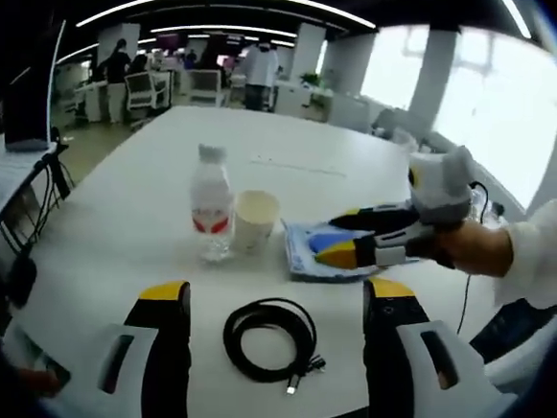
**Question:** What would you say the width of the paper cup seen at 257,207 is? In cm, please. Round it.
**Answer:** My estimate is 5 centimeters.

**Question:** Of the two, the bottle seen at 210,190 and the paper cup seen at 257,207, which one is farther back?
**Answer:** The paper cup, by depth.

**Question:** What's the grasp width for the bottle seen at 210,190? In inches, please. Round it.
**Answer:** Close to 2 inches.

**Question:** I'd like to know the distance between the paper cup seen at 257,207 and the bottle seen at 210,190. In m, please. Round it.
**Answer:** Best guess: 0.09 meters.

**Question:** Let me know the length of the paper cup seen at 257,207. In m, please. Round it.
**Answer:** 0.09 meters, roughly.

